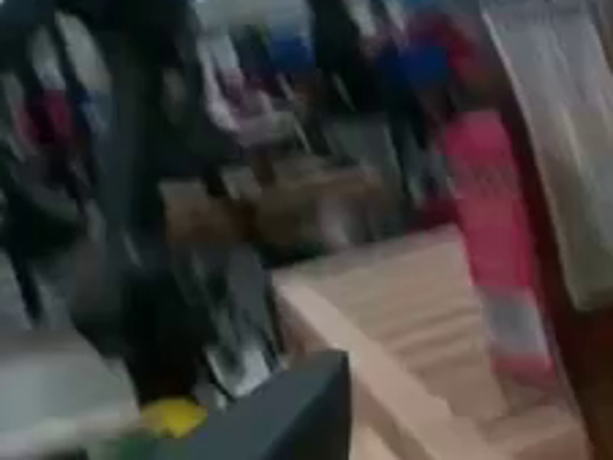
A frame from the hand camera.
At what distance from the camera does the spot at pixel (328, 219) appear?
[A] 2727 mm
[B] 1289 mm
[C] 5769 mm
A
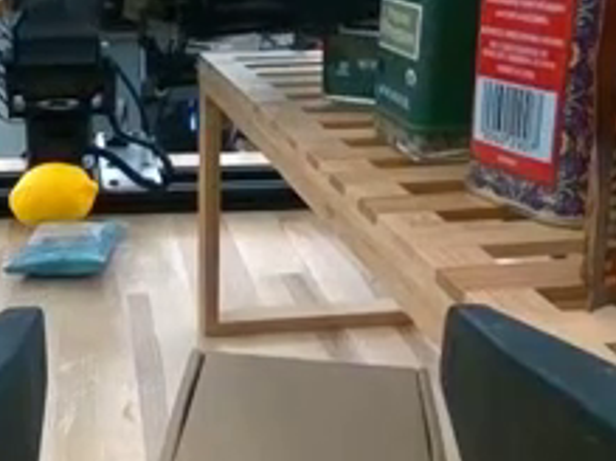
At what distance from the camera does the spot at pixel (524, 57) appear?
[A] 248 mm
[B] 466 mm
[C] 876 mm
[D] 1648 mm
A
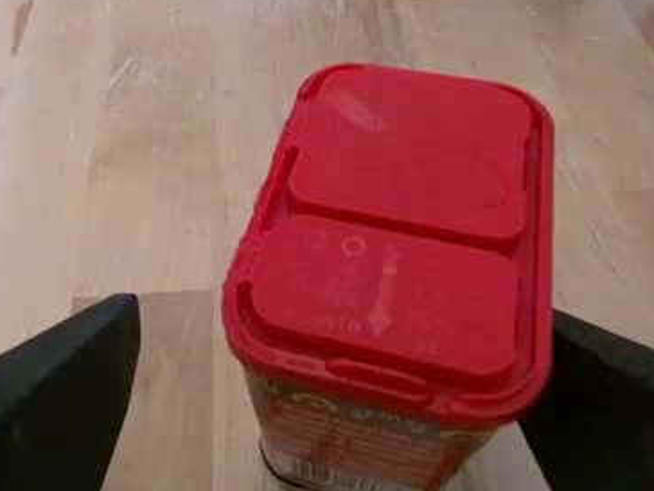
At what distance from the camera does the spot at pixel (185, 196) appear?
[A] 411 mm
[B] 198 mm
B
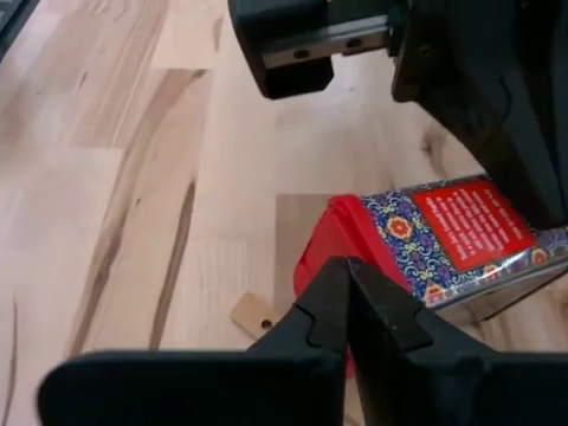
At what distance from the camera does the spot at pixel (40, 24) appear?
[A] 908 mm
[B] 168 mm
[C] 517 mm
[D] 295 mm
D
